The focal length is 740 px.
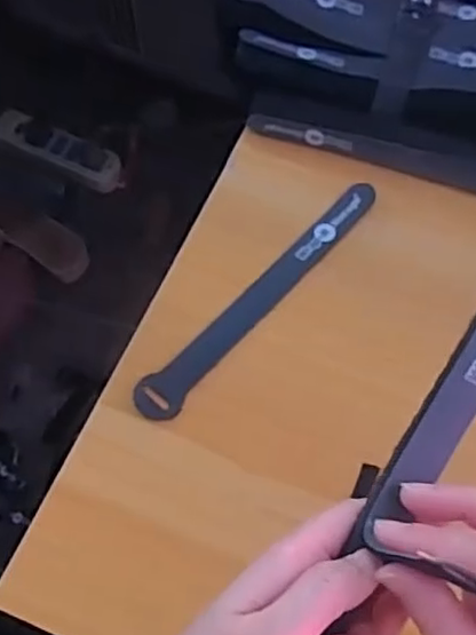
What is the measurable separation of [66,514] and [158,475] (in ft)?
0.170

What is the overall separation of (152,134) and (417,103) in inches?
28.02

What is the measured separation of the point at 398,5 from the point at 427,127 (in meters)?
0.091

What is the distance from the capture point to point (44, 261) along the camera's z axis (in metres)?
1.026

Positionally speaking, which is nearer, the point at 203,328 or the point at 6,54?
the point at 203,328

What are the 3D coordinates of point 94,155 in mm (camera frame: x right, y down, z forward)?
(-206, -226, 1136)

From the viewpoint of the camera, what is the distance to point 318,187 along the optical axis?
492mm

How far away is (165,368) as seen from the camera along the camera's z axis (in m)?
0.428

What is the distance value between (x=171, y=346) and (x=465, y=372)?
19.7cm

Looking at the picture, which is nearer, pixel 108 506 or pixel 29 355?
pixel 108 506

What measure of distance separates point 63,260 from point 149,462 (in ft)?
2.209

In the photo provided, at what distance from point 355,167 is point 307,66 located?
2.83 inches

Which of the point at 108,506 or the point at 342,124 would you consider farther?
the point at 342,124

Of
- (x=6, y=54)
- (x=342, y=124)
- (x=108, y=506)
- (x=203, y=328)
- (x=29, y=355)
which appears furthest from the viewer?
(x=6, y=54)

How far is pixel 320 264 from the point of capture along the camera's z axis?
1.514 feet

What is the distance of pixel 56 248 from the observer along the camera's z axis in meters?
1.022

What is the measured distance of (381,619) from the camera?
0.263m

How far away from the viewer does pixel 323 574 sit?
9.62 inches

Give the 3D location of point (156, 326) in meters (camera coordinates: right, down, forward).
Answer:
(-0.047, 0.007, 0.440)

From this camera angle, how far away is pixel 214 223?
0.477 meters

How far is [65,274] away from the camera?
3.397ft

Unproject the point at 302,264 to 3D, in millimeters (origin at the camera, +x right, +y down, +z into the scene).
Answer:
(40, -30, 462)

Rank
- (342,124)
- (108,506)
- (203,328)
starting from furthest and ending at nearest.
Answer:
1. (342,124)
2. (203,328)
3. (108,506)
